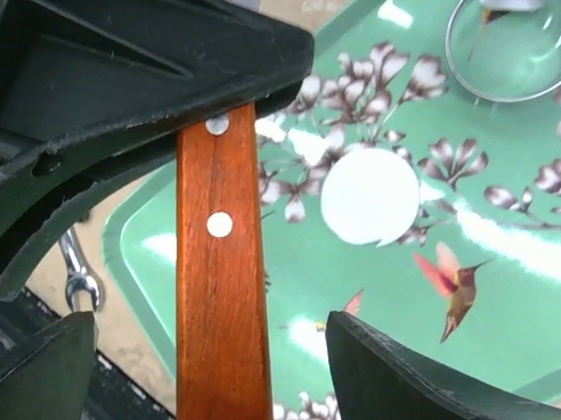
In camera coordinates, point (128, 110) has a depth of 13 centimetres.
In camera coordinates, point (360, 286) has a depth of 39 centimetres.
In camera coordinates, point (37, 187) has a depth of 12 centimetres.
